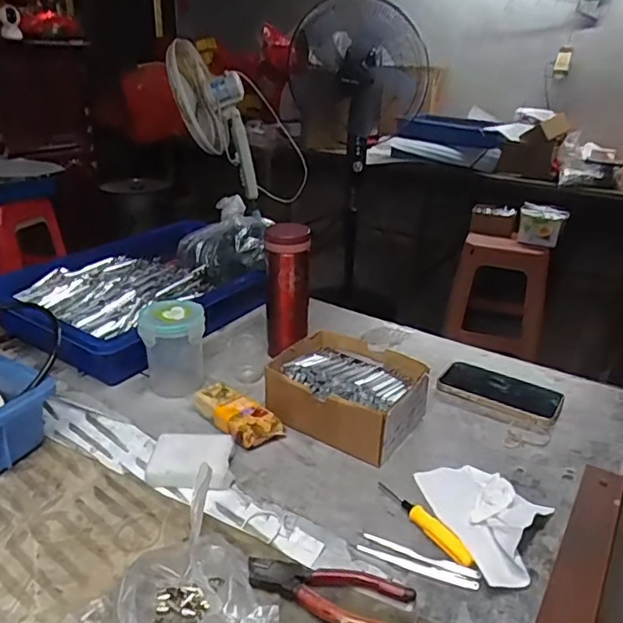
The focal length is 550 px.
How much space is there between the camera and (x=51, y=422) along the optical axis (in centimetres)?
62.2

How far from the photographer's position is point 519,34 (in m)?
1.814

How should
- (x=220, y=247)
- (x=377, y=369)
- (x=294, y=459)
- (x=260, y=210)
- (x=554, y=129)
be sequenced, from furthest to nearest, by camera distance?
(x=260, y=210) > (x=554, y=129) > (x=220, y=247) > (x=377, y=369) > (x=294, y=459)

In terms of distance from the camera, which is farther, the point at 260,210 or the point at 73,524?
the point at 260,210

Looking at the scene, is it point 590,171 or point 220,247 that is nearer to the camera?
point 220,247

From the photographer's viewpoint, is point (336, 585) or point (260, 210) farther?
point (260, 210)

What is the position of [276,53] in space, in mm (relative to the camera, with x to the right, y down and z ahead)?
(-137, -1018, 2178)

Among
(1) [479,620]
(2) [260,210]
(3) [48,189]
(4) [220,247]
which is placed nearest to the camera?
(1) [479,620]

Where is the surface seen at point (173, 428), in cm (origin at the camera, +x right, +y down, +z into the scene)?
(-15.9, 13.5, 63.4)

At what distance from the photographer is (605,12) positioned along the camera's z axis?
1.328 m

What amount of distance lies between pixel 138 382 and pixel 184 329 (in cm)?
12.4

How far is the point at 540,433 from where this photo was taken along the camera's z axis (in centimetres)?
62.6

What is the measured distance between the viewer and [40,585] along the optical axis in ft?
1.453

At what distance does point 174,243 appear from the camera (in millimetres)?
935

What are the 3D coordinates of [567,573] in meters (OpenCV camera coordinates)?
(0.213, 0.218, 0.459)

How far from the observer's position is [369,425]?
22.30 inches

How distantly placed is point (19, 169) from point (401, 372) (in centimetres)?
170.8

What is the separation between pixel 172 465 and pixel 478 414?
0.358 metres

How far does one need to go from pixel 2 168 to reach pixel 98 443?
157.0 cm

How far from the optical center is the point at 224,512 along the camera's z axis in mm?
523

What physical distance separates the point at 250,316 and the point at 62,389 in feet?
0.932

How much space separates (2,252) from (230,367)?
154.6cm

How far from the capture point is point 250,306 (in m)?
0.843
